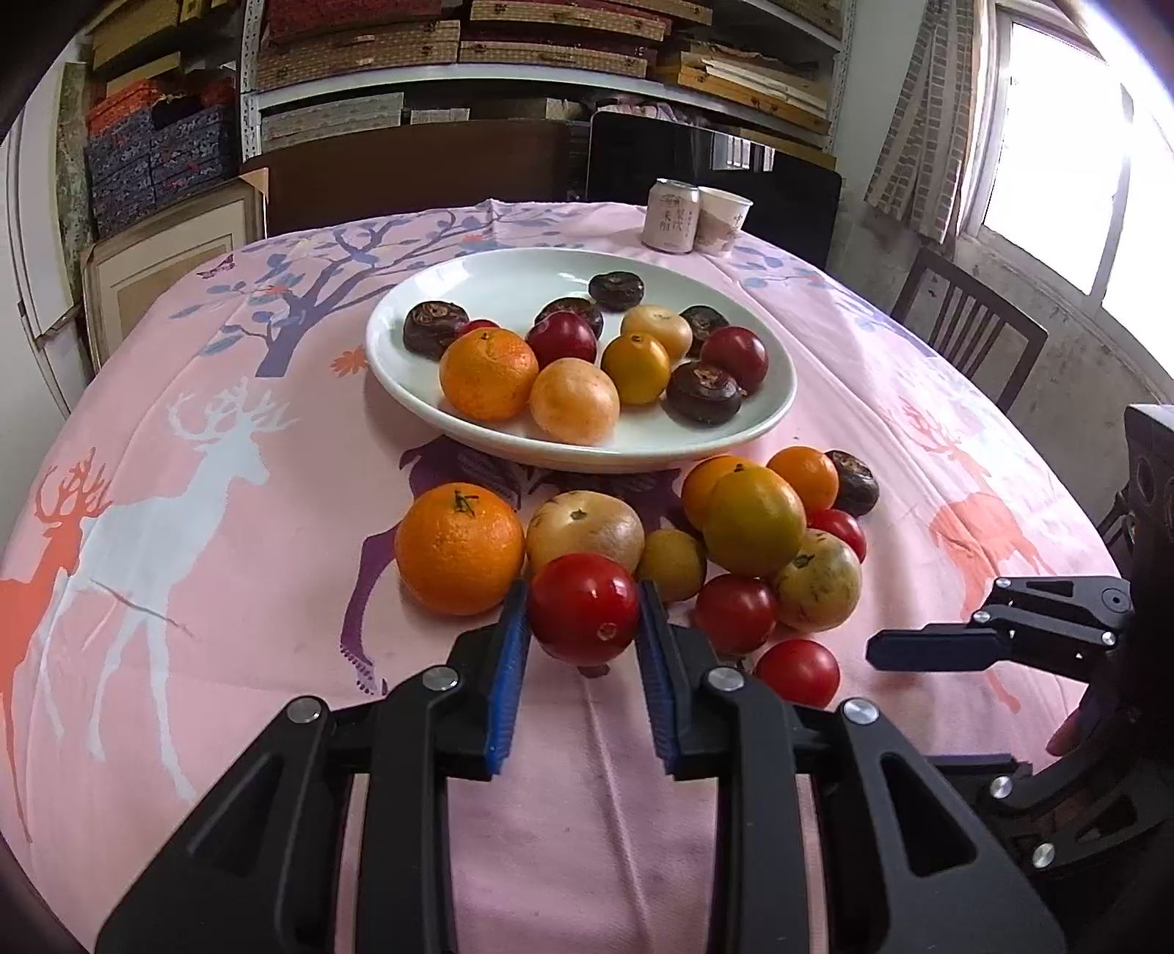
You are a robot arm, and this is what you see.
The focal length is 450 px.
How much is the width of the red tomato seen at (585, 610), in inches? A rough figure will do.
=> 1 in.
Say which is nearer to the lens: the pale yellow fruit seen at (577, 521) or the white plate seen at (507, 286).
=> The pale yellow fruit.
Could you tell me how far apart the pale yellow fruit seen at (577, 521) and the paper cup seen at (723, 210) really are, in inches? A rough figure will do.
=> 20 in.
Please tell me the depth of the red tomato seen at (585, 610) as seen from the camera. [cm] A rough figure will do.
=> 10 cm.
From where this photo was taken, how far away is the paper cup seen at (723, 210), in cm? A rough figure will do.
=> 47 cm.
